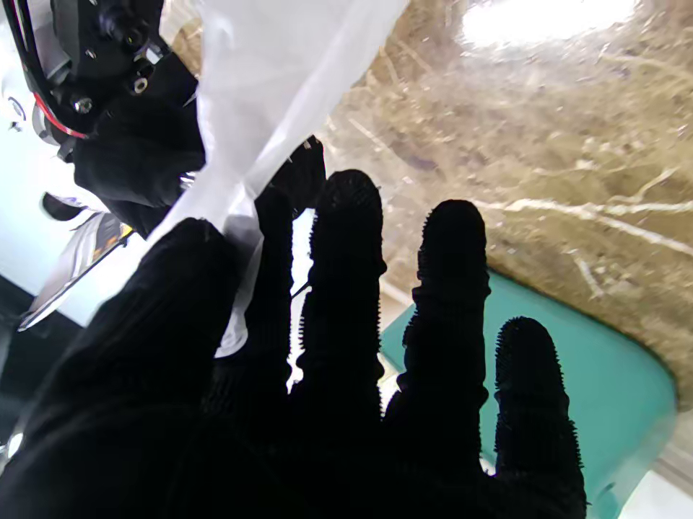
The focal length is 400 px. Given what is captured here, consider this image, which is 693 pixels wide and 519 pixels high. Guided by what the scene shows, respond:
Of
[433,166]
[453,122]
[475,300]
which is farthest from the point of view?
[433,166]

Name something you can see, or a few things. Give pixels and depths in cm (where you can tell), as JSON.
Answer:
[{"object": "teal container", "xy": [593, 390], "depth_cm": 30.9}, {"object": "white film", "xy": [247, 131]}]

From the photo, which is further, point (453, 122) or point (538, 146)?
point (453, 122)

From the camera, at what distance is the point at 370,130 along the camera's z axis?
386 millimetres

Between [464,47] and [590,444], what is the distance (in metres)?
0.280

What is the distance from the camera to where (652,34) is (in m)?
0.155

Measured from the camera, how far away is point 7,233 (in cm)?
319.6

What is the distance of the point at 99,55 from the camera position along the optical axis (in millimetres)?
177

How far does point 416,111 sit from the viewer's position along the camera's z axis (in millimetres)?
306

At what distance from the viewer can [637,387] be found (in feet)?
0.998

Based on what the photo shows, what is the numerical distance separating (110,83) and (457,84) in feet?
0.650

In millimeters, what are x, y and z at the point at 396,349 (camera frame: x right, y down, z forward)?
(50, 92, 407)

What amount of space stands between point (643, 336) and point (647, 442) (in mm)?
88

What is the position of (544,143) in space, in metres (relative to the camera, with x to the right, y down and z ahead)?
(0.111, -0.066, 0.236)

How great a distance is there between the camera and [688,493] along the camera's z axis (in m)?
0.517

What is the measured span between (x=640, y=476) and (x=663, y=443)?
0.041 m

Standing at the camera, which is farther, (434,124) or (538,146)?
(434,124)

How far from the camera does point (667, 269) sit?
0.242 metres
